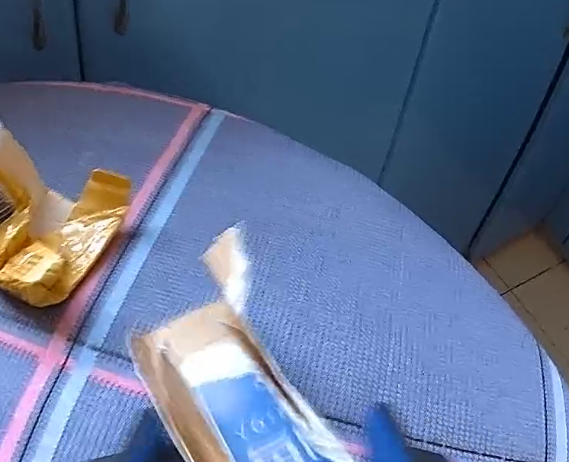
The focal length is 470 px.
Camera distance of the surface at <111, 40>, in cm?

about 33.1 cm

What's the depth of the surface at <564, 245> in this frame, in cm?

about 111.3 cm

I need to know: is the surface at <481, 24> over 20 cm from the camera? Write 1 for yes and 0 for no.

1

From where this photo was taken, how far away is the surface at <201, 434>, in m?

about 0.105 m

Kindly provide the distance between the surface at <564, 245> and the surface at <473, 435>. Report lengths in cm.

about 120.8 cm

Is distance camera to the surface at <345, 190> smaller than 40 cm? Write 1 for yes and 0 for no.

1

